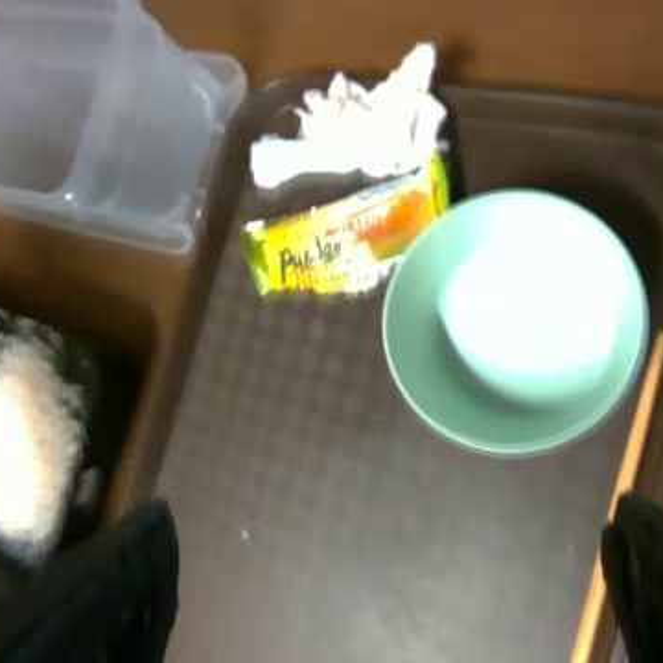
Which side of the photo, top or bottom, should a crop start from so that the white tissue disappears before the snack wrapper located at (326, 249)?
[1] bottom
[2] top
[2] top
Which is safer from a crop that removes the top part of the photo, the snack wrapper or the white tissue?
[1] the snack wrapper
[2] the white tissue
[1] the snack wrapper
